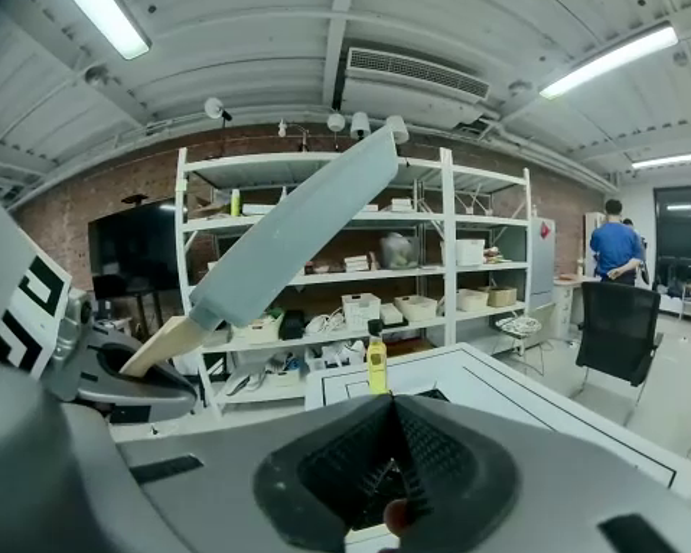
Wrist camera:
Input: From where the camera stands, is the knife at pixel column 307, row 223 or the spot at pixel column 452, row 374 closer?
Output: The knife at pixel column 307, row 223.
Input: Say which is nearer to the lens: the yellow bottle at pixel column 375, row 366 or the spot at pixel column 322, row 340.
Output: The yellow bottle at pixel column 375, row 366.
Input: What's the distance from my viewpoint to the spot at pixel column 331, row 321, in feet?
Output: Around 5.3 feet.
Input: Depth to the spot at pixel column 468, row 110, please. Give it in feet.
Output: Around 5.3 feet.
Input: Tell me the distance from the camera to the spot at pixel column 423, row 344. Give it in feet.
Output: Around 6.4 feet.
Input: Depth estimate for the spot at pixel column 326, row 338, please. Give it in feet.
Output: Around 5.0 feet.
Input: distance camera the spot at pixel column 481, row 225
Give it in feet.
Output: Around 6.8 feet.
